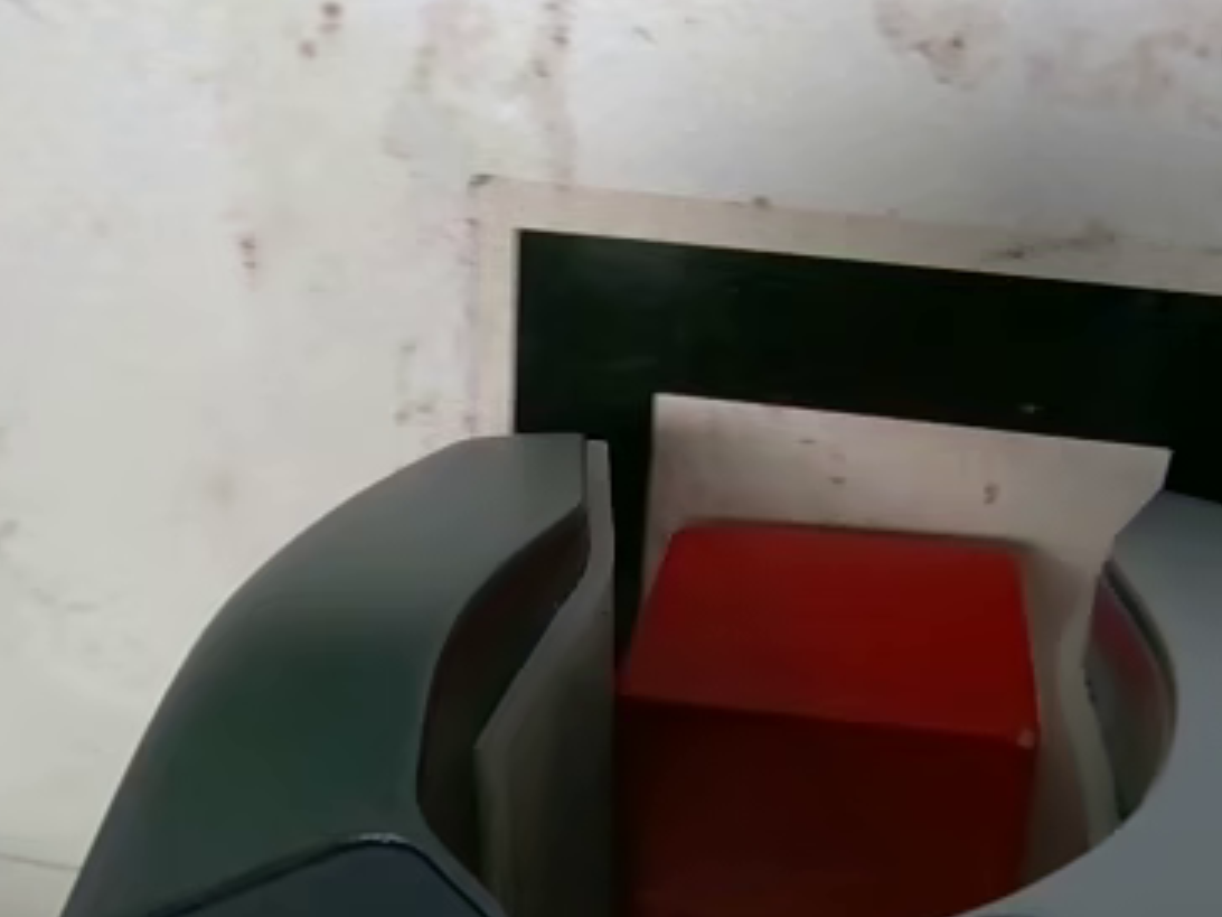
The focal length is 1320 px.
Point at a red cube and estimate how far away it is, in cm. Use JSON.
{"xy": [827, 713], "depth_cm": 12.0}
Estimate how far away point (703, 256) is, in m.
0.15
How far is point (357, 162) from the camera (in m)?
0.15
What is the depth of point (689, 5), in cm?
14.0
